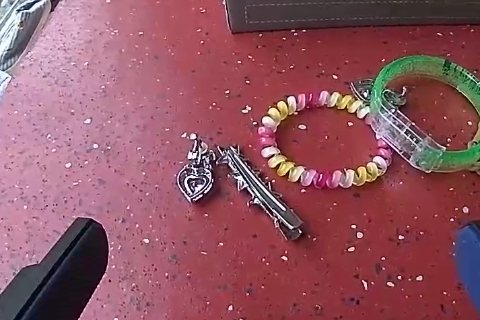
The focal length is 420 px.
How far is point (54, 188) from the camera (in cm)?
20.6
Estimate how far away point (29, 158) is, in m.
0.22
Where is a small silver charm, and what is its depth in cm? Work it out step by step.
Position in the image: (198, 175)
Opposite edges: (188, 201), (206, 145)
Apparent size = √((206 − 188)² + (201 − 145)²) = 59 px
Real size ≈ 3.1 cm
Distance from the camera = focal length × real size ÷ apparent size = 420 × 3.1 ÷ 59 = 22.1 cm
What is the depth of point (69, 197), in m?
0.20
